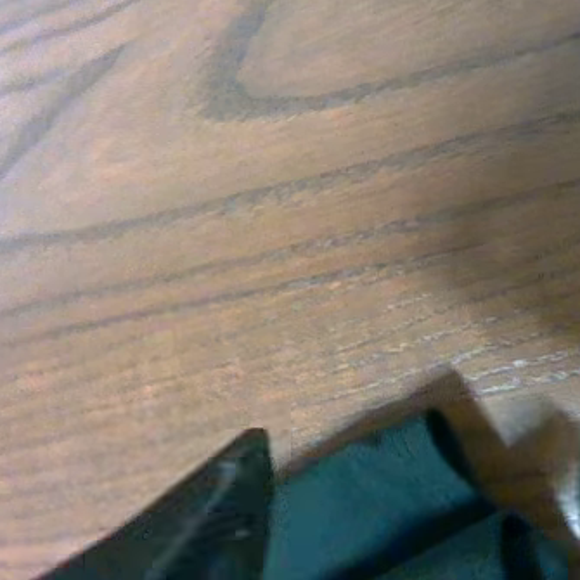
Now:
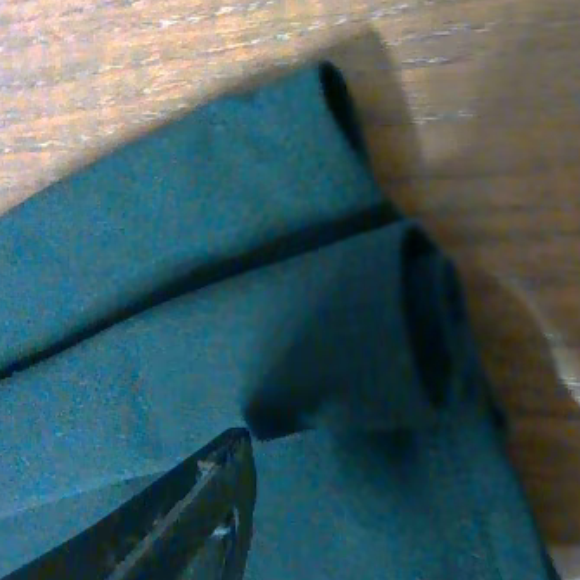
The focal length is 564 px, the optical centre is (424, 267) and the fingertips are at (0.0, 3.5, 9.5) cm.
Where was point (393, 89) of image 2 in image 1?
[479, 411]
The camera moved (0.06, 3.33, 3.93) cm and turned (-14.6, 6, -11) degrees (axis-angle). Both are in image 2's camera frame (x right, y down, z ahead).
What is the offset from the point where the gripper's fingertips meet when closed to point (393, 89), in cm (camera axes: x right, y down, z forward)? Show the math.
Same point in image 1: (479, 411)
Lens distortion: small
Without the rotation = (479, 411) rotated by (14.6, -6, 11) degrees = (405, 267)
Parallax in y = 267 - 89 = 178 px
Pixels from centre = 267 - 267 = 0 px
Depth = (focal length × move down - pixels from centre × move ahead) / parallax = (564 × 3.33 - 0 × 3.93) / 178 = (1878.12 - 0) / 178 = 1878.12 / 178 = 10.6 cm
Right of the camera = (x - centre x) × depth / focal length = (393 - 424) × 10.6 / 564 = -0.6 cm
Down from the camera = (y - centre y) × depth / focal length = (89 - 267) × 10.6 / 564 = -3.3 cm
From the fingertips = (right, down, depth) - fingertips = (-0.6, -3.3, 10.6) - (0.0, 3.5, 9.5) = (-0.6, -6.8, 1.1) cm
Between the fingers? no
